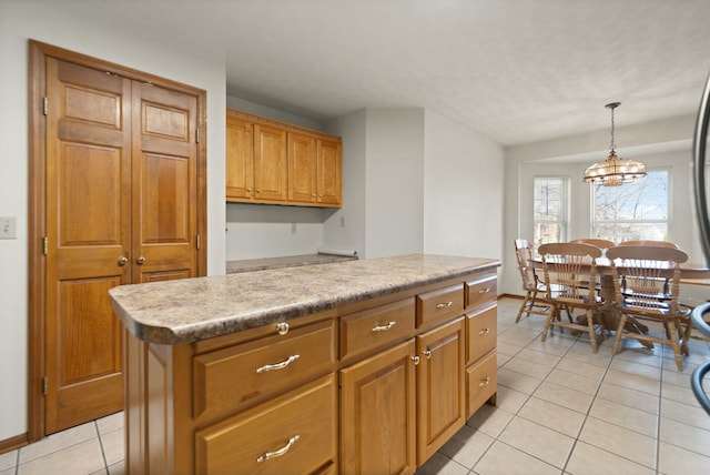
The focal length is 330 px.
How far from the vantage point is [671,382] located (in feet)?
7.87

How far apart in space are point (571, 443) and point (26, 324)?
294 centimetres

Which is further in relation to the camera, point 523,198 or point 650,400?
point 523,198

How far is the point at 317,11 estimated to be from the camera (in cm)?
200

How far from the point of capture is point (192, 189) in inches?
91.5

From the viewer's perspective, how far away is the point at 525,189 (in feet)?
17.6

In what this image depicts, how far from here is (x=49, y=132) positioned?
5.92ft

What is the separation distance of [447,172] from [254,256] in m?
2.46

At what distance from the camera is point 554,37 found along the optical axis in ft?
7.43

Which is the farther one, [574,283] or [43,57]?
[574,283]

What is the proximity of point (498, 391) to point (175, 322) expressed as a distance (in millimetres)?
2241

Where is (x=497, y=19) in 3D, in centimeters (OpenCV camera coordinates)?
(90, -137, 208)

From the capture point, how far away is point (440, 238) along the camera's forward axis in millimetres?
3895

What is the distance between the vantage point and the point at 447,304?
1.55m

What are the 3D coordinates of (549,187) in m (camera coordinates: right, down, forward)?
(3.20, -0.83, 5.44)

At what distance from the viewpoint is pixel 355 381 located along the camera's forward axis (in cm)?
112

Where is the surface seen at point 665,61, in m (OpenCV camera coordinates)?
(2.40, -1.36, 2.56)

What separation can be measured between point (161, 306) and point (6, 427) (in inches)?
66.6

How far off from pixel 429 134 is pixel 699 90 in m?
2.44

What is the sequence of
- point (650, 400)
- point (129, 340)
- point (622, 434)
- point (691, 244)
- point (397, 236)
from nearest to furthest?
point (129, 340) < point (622, 434) < point (650, 400) < point (397, 236) < point (691, 244)

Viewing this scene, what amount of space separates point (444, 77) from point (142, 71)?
2.30m

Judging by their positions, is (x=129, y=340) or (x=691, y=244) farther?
(x=691, y=244)

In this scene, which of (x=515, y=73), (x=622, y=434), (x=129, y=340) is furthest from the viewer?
(x=515, y=73)
